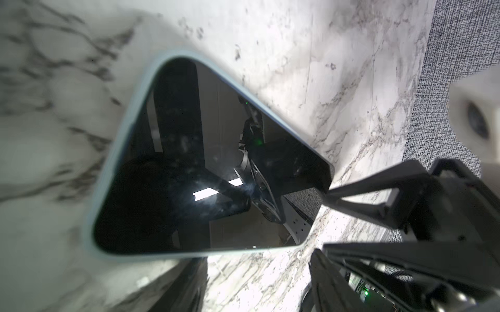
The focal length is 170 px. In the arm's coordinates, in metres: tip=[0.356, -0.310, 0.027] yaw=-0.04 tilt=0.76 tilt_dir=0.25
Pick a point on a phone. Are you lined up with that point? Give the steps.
Phone: pixel (214, 181)
Where the gripper would land if lowered straight down: (235, 243)
Error right in the image ≈ -0.012 m
Error up in the image ≈ 0.041 m
Image right, in the arm's axes = (cos(yaw), sin(yaw)) = (cos(-0.04), sin(-0.04)) = (0.999, -0.040)
Image up, in the arm's axes = (-sin(yaw), cos(yaw)) = (0.040, 0.999)
Move = error right · image right + error up · image up = -0.012 · (0.999, -0.040) + 0.041 · (0.040, 0.999) = (-0.010, 0.041) m
New position = tip + move = (0.356, -0.310) + (-0.010, 0.041) = (0.346, -0.269) m
Distance to move = √((-0.010)² + 0.041²) = 0.042 m
Lined up (within 0.02 m)? 0.042 ≥ 0.02, so no
